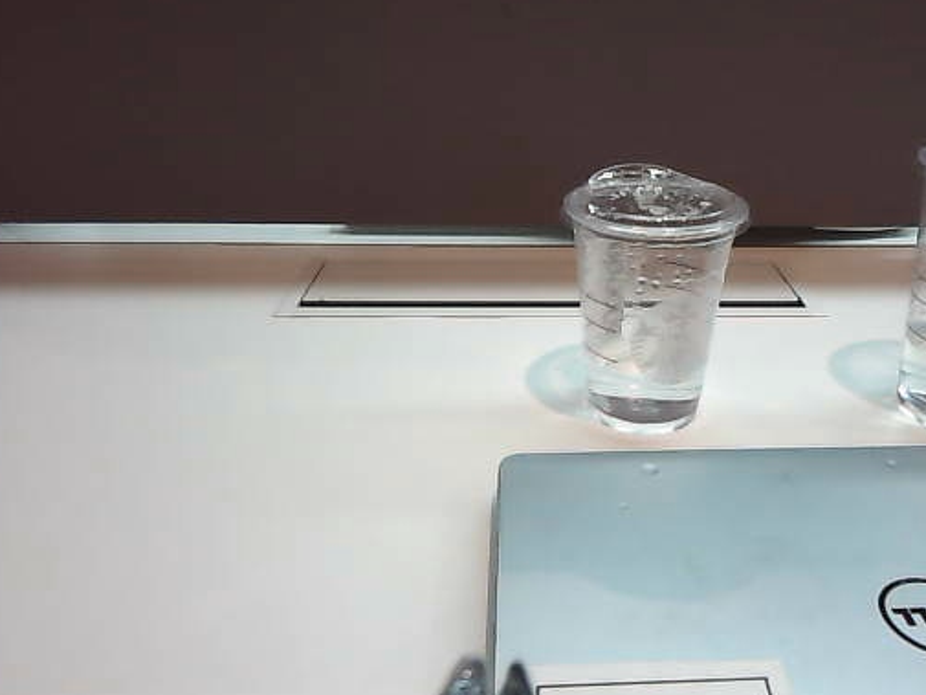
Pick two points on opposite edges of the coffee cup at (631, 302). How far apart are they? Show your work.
Actual size ≈ 13.9 cm
Edge pixels: (601, 414), (667, 170)
Size in pixels = sqrt((667 - 601)^2 + (414 - 170)^2) = 253 px
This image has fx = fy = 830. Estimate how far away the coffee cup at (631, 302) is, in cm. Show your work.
Depth = focal length * actual size / size in pixels = 830 * 13.9 / 253 = 45.6 cm
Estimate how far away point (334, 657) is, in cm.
31.2
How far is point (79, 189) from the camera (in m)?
0.692
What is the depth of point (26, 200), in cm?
69.5
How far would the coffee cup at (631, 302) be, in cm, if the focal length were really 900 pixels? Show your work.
Depth = focal length * actual size / size in pixels = 900 * 13.9 / 253 = 49.4 cm
